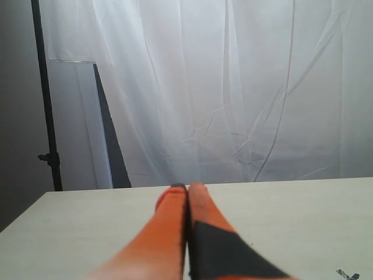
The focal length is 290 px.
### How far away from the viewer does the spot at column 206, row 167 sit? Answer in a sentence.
The camera sees the spot at column 206, row 167 at a depth of 855 millimetres.

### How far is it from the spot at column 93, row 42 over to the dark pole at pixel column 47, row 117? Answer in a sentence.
A string stretched from the spot at column 93, row 42 to the dark pole at pixel column 47, row 117 would measure 242 millimetres.

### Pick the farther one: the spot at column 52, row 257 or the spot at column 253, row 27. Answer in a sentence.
For the spot at column 52, row 257 versus the spot at column 253, row 27, the deeper object is the spot at column 253, row 27.

